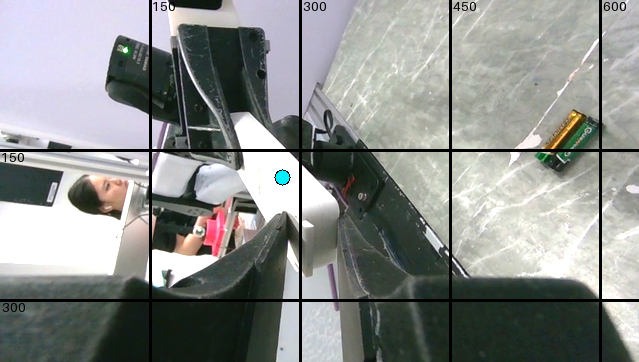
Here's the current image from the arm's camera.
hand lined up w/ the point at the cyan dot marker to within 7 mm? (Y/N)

N

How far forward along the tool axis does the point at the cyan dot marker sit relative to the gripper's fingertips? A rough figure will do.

Approximately 17 mm

